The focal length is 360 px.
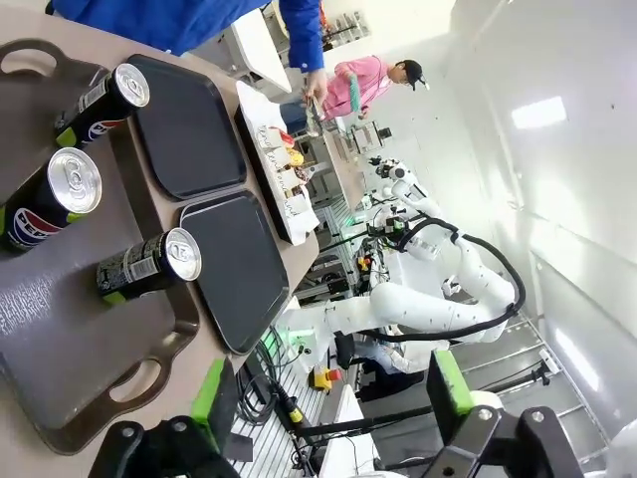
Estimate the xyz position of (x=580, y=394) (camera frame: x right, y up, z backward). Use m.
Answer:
(2.858, -1.643, -2.940)

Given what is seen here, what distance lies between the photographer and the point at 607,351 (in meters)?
2.588

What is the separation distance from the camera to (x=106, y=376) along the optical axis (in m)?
0.312

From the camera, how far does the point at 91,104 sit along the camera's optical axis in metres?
0.290

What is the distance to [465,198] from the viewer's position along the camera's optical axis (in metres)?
4.666

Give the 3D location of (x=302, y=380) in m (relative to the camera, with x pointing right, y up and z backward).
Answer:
(-0.054, -0.452, -1.134)

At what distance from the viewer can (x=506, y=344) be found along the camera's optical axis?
3889mm

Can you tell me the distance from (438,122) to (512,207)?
1.476m

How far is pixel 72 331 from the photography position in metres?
0.290

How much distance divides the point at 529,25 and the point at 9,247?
378.4 cm

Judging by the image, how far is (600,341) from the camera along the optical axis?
8.863 feet

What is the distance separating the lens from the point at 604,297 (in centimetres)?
258.2

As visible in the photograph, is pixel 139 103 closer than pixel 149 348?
Yes

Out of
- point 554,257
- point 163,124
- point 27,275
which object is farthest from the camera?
point 554,257

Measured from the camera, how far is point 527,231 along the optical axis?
393.2cm

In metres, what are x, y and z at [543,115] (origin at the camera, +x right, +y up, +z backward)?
(2.201, 1.257, -2.888)

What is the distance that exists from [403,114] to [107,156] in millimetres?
4632

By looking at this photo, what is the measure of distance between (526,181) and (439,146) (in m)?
1.314

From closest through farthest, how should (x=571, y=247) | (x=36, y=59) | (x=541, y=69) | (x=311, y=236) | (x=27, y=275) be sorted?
(x=27, y=275) → (x=36, y=59) → (x=311, y=236) → (x=541, y=69) → (x=571, y=247)

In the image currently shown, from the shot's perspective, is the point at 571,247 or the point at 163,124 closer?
the point at 163,124

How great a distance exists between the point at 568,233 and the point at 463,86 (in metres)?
2.368

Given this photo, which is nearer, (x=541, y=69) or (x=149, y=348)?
(x=149, y=348)

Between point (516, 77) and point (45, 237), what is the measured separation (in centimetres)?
408.8
